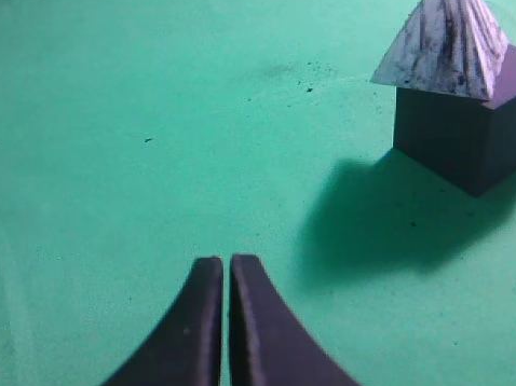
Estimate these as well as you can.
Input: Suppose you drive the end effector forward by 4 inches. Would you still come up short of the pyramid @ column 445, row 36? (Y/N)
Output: Y.
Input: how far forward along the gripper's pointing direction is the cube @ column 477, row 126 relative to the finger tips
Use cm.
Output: 16.3 centimeters.
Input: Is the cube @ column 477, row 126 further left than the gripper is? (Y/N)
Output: N.
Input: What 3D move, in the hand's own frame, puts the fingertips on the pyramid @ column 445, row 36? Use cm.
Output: 11.5 centimeters right, 3.2 centimeters up and 18.4 centimeters forward.
